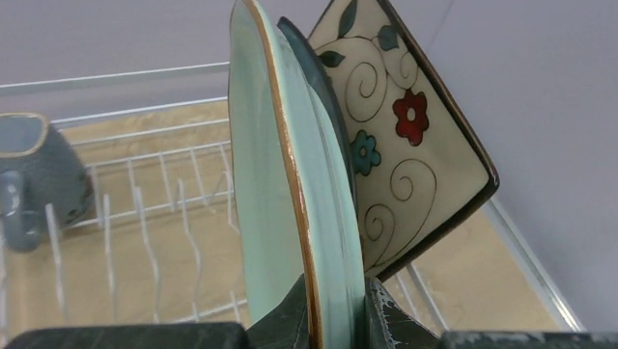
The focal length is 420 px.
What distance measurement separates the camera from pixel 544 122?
0.451m

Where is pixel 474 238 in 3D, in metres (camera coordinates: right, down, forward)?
(0.188, 0.073, 0.459)

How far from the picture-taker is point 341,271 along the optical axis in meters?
0.100

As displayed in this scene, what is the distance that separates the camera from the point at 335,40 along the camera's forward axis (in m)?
0.348

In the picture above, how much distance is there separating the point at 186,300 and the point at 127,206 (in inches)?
4.40

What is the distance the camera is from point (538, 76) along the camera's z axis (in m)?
0.445

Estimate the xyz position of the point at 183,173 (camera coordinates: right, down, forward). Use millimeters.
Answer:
(-128, -1, 448)

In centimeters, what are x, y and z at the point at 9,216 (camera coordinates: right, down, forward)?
(-21.3, 3.0, 31.8)

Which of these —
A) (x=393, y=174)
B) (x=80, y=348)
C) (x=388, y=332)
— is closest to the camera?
(x=80, y=348)

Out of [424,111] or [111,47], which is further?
[111,47]

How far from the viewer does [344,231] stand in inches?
4.20

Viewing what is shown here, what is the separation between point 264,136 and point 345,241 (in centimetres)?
12.4

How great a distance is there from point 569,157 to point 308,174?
0.435 m

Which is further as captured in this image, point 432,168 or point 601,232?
point 601,232

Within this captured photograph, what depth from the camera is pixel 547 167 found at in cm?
45.8

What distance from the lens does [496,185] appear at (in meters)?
0.219

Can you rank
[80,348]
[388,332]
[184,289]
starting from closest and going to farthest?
[80,348]
[388,332]
[184,289]

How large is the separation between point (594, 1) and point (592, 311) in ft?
1.096

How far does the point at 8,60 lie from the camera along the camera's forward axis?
1.302ft

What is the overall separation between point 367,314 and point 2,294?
14.84 inches

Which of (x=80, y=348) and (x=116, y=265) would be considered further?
(x=116, y=265)

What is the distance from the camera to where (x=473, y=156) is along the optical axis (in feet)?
0.756

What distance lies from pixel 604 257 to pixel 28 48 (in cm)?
60.0
